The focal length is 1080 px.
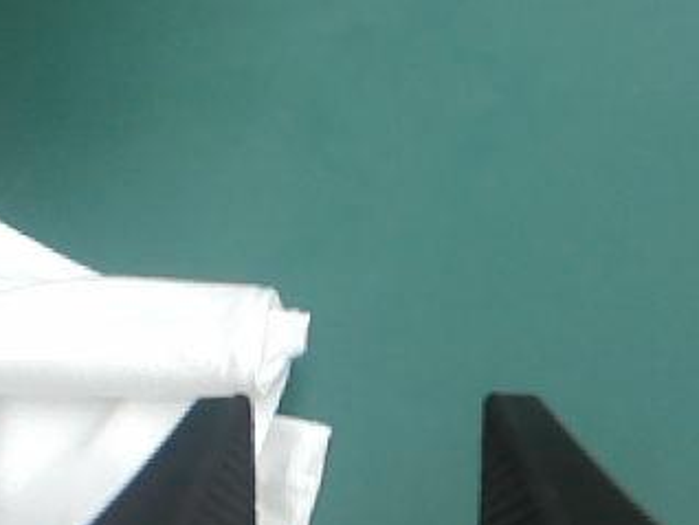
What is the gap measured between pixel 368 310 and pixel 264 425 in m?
0.052

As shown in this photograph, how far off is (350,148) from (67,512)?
0.154m

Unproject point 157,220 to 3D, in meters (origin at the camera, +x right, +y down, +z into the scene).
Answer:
(-0.066, -0.014, 0.373)

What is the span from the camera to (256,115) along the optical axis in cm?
39.0

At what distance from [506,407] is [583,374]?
26.0 cm

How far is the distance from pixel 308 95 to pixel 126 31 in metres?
0.072

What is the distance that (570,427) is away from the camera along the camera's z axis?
0.361 meters

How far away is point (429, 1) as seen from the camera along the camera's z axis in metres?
0.414

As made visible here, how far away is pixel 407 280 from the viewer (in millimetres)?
374

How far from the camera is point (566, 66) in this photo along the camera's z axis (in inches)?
16.08

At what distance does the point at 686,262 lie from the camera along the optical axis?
1.263 ft

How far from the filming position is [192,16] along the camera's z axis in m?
0.402

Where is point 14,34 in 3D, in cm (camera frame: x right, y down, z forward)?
(-12.2, -8.3, 39.2)

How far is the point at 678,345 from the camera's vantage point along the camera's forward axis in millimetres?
374

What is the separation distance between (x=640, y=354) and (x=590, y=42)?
0.123 metres

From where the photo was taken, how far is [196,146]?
1.260 feet

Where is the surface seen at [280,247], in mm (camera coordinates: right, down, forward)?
(-24, -5, 374)

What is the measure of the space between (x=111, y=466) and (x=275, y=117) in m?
0.134
